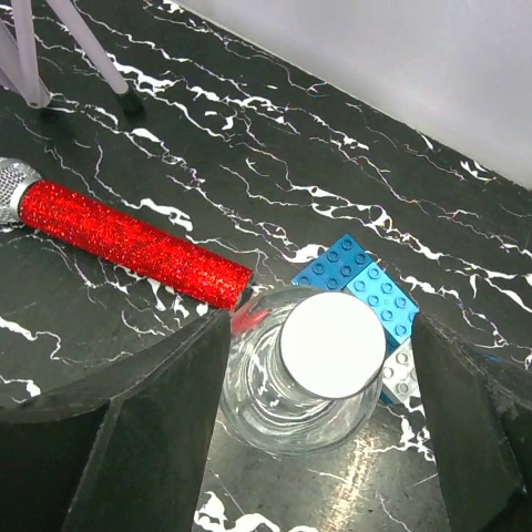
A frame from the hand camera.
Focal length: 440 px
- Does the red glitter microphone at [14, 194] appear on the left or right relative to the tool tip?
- left
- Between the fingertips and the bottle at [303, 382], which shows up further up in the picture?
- In the picture, the fingertips appear further up.
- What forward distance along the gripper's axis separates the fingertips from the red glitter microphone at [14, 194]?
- That'd be 17.1 centimetres.
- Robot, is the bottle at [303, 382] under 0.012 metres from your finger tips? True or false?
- false
